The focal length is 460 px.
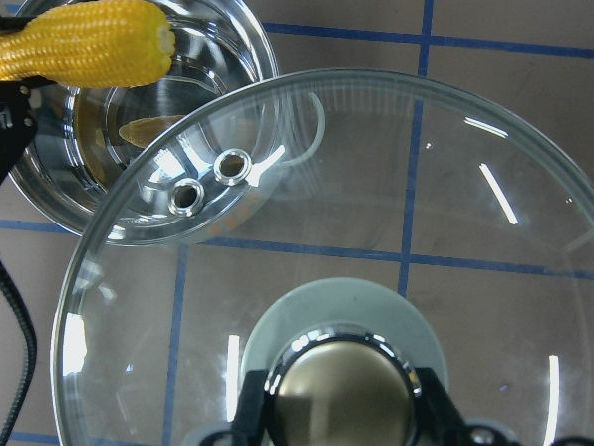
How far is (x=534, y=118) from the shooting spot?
1.614 feet

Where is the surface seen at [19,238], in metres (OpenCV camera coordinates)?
(-0.309, 0.018, 0.519)

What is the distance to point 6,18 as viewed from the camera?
11.04 inches

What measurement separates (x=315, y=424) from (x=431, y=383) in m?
0.039

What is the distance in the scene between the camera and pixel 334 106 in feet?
0.669

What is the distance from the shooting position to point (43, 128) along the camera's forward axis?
0.412 m

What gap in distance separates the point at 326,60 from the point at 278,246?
0.210 m

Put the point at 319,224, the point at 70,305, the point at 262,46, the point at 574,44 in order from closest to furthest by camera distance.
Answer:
the point at 70,305, the point at 262,46, the point at 319,224, the point at 574,44

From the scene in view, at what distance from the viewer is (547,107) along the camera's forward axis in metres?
0.491

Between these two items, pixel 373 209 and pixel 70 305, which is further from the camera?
pixel 373 209

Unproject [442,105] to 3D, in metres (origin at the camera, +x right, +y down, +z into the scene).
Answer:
(0.060, -0.049, 0.190)

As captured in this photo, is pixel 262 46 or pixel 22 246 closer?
pixel 262 46

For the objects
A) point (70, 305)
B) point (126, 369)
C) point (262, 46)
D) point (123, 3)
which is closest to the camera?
point (70, 305)

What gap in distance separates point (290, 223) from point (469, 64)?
26.6cm

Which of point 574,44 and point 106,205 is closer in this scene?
point 106,205

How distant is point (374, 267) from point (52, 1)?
38.6 cm

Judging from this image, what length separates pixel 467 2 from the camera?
493 mm

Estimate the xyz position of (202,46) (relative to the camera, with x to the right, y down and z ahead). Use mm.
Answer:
(-89, -167, 436)

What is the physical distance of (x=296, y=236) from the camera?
0.457m

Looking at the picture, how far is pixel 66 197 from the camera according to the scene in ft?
1.282

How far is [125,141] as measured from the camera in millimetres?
467

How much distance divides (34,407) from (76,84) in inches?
15.74

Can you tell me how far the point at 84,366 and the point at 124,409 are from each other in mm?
28
